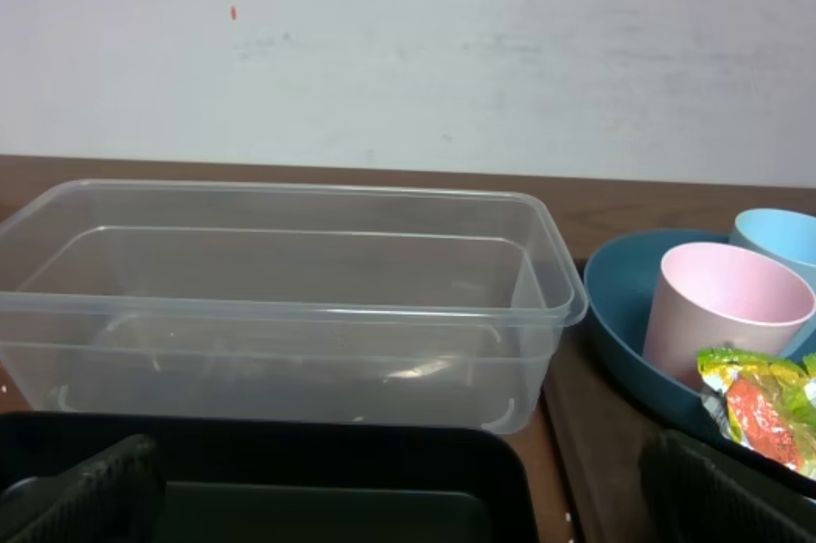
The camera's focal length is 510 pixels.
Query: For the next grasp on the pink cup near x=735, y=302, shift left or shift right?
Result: Right
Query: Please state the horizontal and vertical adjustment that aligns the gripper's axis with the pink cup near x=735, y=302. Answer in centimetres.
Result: Right 19.5 centimetres, down 7.0 centimetres
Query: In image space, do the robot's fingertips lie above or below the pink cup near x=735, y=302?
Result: Below
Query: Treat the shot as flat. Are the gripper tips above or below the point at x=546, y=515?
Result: Above
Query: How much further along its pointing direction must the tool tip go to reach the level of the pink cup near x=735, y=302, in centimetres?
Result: 19.0 centimetres
